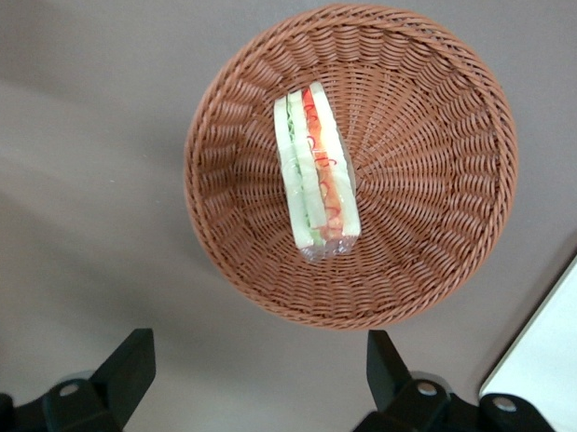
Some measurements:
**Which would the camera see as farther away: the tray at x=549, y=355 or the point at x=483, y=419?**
the tray at x=549, y=355

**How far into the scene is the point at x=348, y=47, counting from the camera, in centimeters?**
31.1 centimeters

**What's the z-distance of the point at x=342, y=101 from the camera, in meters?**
0.339 meters

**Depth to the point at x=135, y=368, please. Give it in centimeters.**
13.0 centimeters

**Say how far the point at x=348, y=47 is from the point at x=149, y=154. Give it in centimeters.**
22.4 centimeters

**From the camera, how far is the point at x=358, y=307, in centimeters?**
37.1 centimeters

